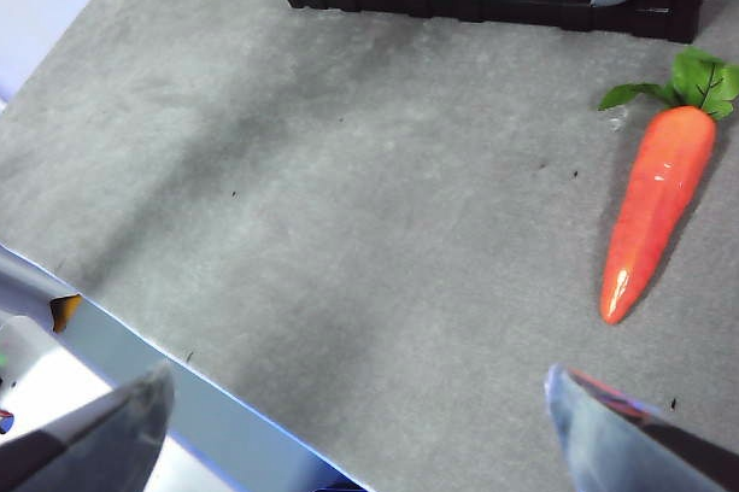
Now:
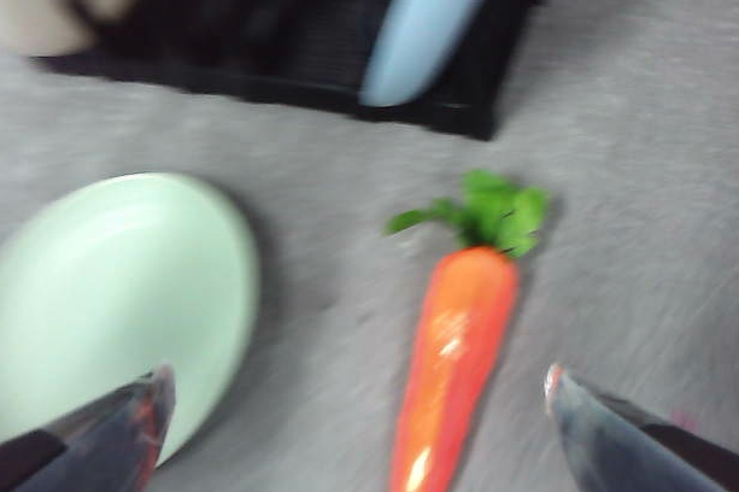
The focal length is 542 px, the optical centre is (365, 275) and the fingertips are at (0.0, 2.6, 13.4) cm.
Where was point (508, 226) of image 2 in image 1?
[713, 93]
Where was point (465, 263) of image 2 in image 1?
[675, 117]
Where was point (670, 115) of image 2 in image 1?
out of view
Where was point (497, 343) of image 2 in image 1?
[697, 181]
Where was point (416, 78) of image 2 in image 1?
out of view
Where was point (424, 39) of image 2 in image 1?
out of view
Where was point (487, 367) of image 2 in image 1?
[688, 199]
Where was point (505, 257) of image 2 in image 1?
[709, 117]
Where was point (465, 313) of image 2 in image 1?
[673, 154]
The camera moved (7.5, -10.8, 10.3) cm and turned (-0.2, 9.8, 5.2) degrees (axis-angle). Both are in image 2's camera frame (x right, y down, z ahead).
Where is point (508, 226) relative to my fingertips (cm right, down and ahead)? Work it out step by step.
In image 1: (713, 93)
Lens distortion: small
Without the rotation = (713, 93) rotated by (0.2, -9.8, -5.2) degrees = (579, 82)
Disparity in y = 82 - 226 = -144 px
Pixels from centre = 82 - 275 = -193 px
Depth = (focal length · move down - pixels from centre · move ahead) / disparity = (542 · (-10.8) - (-193) · 10.3) / (-144) = (-5853.6 - (-1987.9)) / (-144) = -3865.7 / (-144) = 26.8 cm
Right of the camera = (x - centre x) · depth / focal length = (508 - 365) · 26.8 / 542 = 7.1 cm
Down from the camera = (y - centre y) · depth / focal length = (226 - 275) · 26.8 / 542 = -2.4 cm
Offset = (right, down, depth) - fingertips = (7.1, -2.4, 26.8) - (0.0, 2.6, 13.4) = (7.1, -5.0, 13.4) cm
Would closing now pinch that exact spot? no
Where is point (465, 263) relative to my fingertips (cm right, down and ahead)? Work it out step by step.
In image 1: (675, 117)
Lens distortion: small
Without the rotation = (675, 117) rotated by (0.2, -9.8, -5.2) degrees = (548, 105)
Disparity in y = 105 - 263 = -158 px
Pixels from centre = 105 - 275 = -170 px
Depth = (focal length · move down - pixels from centre · move ahead) / disparity = (542 · (-10.8) - (-170) · 10.3) / (-158) = (-5853.6 - (-1751)) / (-158) = -4102.6 / (-158) = 26.0 cm
Right of the camera = (x - centre x) · depth / focal length = (465 - 365) · 26.0 / 542 = 4.8 cm
Down from the camera = (y - centre y) · depth / focal length = (263 - 275) · 26.0 / 542 = -0.6 cm
Offset = (right, down, depth) - fingertips = (4.8, -0.6, 26.0) - (0.0, 2.6, 13.4) = (4.8, -3.2, 12.6) cm
Would closing now pinch that exact spot? no
